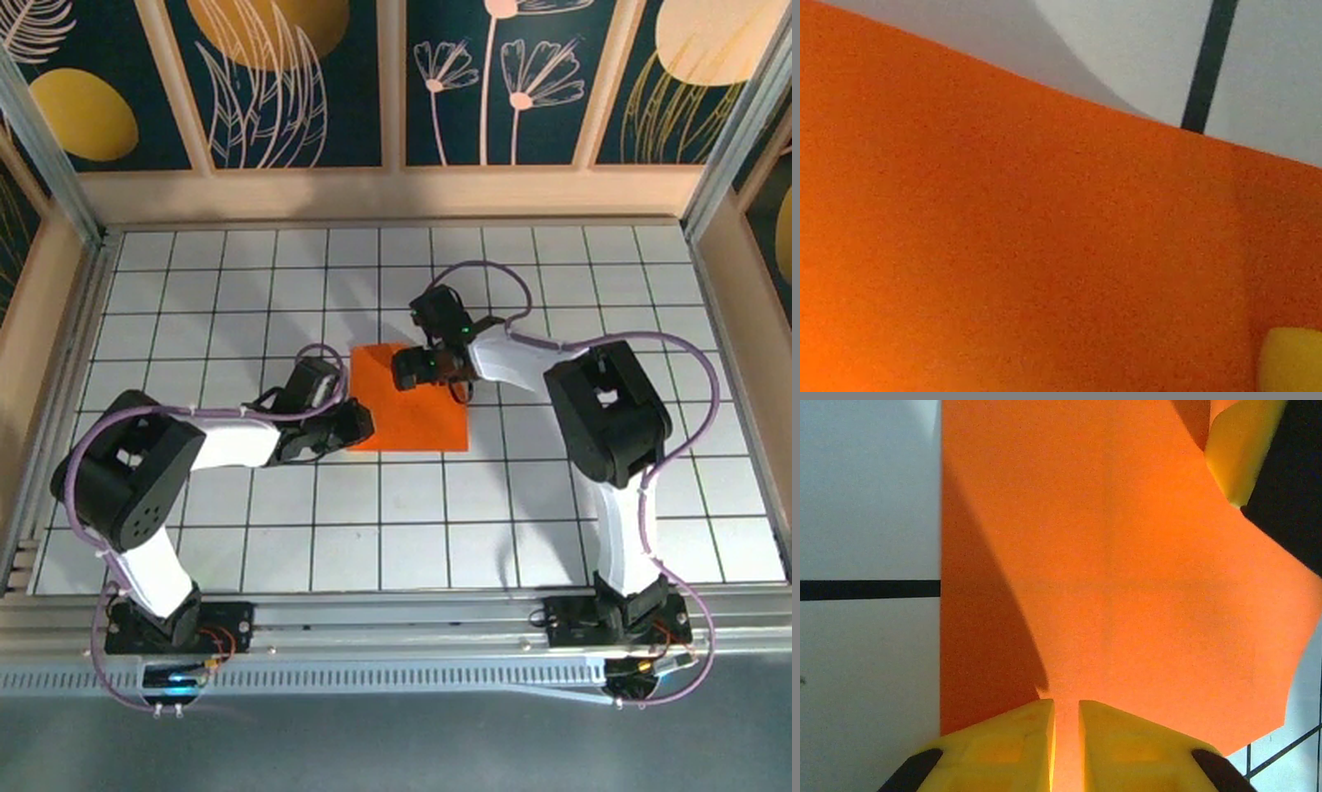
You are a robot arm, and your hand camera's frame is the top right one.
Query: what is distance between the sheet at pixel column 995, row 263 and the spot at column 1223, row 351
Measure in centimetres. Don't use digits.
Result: four centimetres
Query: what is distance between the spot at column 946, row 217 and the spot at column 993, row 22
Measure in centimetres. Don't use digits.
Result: three centimetres
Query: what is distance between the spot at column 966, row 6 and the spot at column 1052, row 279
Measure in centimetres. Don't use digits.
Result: five centimetres
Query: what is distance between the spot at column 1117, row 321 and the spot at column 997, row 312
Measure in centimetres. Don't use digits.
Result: two centimetres
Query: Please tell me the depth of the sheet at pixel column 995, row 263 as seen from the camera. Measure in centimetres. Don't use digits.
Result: ten centimetres
